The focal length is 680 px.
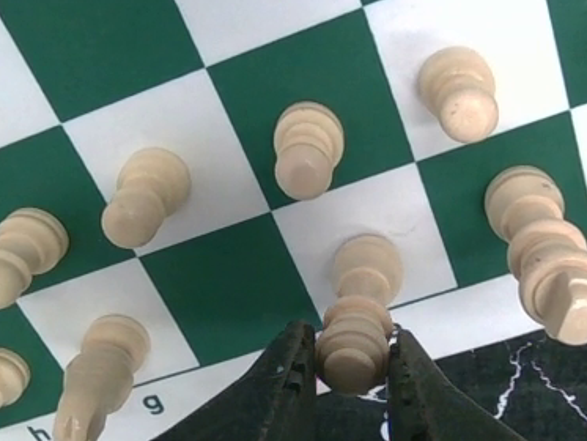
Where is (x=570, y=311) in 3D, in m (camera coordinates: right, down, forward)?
(0.048, 0.015, 0.112)

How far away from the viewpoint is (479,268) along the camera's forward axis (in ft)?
0.557

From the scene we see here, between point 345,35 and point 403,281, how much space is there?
6.3 centimetres

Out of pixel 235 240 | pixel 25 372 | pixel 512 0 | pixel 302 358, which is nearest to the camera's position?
pixel 302 358

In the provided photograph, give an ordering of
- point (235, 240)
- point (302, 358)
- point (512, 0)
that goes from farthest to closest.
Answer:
1. point (235, 240)
2. point (512, 0)
3. point (302, 358)

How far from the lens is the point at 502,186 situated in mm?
153

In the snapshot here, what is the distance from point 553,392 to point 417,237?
65mm

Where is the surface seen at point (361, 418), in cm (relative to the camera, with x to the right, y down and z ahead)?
(2.0, 5.8, 19.6)

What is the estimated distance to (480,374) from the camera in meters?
0.186

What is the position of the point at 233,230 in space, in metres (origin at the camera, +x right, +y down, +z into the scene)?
(-0.014, 0.003, 0.172)

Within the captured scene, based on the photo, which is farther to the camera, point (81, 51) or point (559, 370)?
point (559, 370)

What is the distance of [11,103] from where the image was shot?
0.163 meters

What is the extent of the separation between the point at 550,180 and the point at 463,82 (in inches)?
1.55

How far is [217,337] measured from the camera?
18.6cm

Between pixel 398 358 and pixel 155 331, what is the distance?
88mm

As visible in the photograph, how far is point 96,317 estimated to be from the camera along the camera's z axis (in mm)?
187

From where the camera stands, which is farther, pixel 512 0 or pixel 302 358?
pixel 512 0

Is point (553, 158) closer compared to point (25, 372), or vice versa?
point (553, 158)

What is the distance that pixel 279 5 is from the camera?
147 millimetres

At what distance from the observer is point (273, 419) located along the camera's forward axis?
0.091m

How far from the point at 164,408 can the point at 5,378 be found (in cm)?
4.3

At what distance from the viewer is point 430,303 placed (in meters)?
0.176
